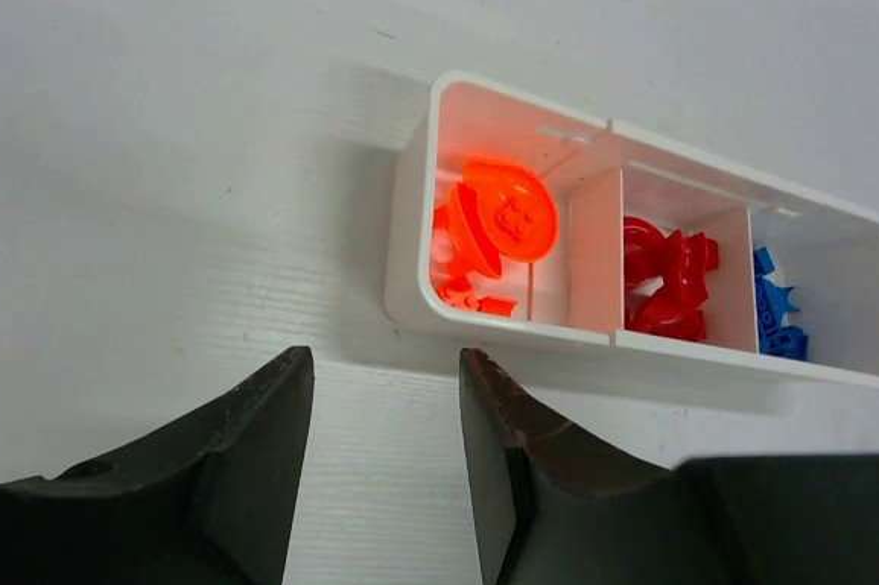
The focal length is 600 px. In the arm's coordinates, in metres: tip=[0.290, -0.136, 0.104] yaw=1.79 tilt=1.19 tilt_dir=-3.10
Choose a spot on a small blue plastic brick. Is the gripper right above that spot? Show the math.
Small blue plastic brick: pixel (764, 260)
Where the gripper would land: (302, 396)
Error right in the picture ≈ 0.270 m
Error up in the picture ≈ 0.086 m
Picture right, in the arm's axes = (cos(yaw), sin(yaw)) = (cos(1.79), sin(1.79)) = (-0.217, 0.976)
Picture up, in the arm's axes = (-sin(yaw), cos(yaw)) = (-0.976, -0.217)
Move = error right × picture right + error up × picture up = 0.270 × (-0.217, 0.976) + 0.086 × (-0.976, -0.217) = (-0.143, 0.245) m
Goal = tip + move = (0.290, -0.136) + (-0.143, 0.245) = (0.147, 0.109) m
Distance to move = √((-0.143)² + 0.245²) = 0.284 m
Lined up (within 0.02 m)? 0.284 ≥ 0.02, so no
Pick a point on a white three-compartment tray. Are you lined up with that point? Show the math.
White three-compartment tray: pixel (607, 169)
Where the gripper would land: (302, 396)
Error right in the picture ≈ 0.131 m
Error up in the picture ≈ 0.107 m
Picture right, in the arm's axes = (cos(yaw), sin(yaw)) = (cos(1.79), sin(1.79)) = (-0.217, 0.976)
Picture up, in the arm's axes = (-sin(yaw), cos(yaw)) = (-0.976, -0.217)
Move = error right × picture right + error up × picture up = 0.131 × (-0.217, 0.976) + 0.107 × (-0.976, -0.217) = (-0.133, 0.105) m
Goal = tip + move = (0.290, -0.136) + (-0.133, 0.105) = (0.157, -0.031) m
Distance to move = √((-0.133)² + 0.105²) = 0.169 m
Lined up (within 0.02 m)? 0.169 ≥ 0.02, so no
